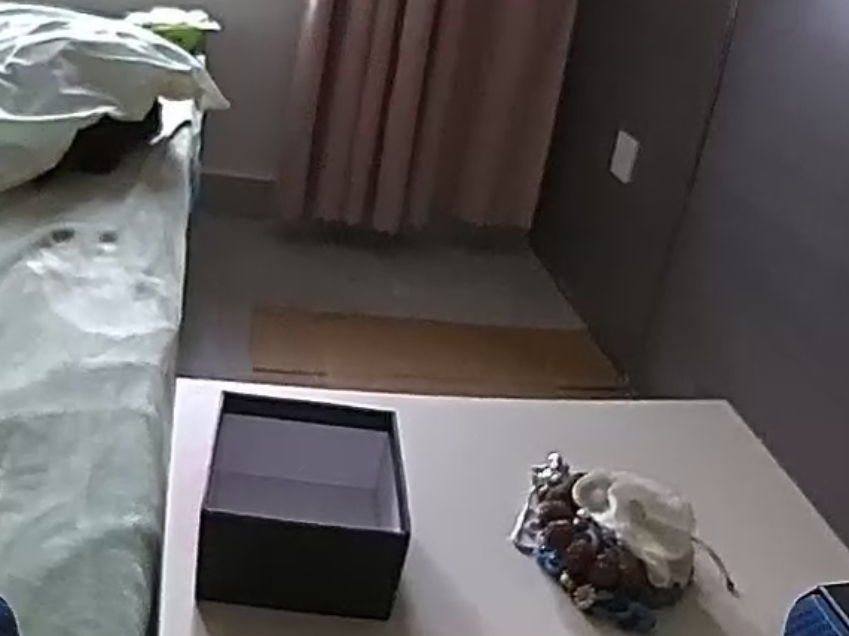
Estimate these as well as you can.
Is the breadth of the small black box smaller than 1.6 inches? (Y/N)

N

